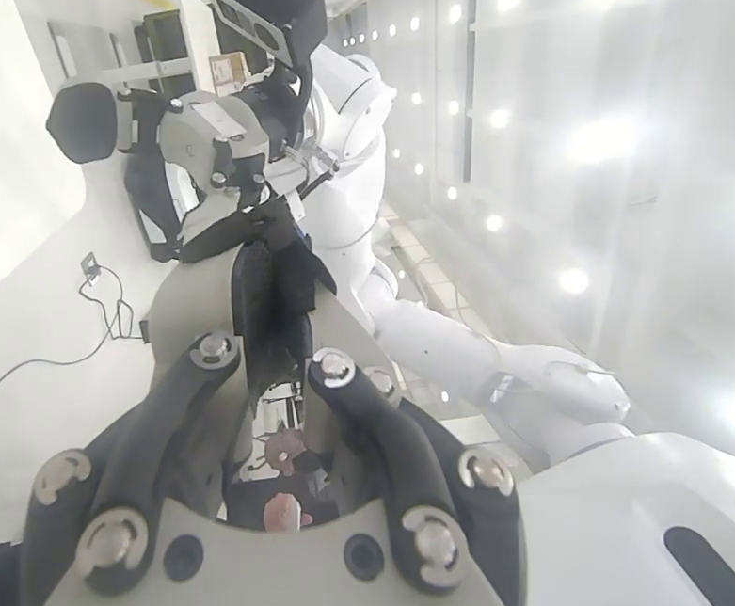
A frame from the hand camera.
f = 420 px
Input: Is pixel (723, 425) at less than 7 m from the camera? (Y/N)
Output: Y.
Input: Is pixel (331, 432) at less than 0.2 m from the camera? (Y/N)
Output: Y.
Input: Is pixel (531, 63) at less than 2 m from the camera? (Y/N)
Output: N.
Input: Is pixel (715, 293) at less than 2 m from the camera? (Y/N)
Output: N.
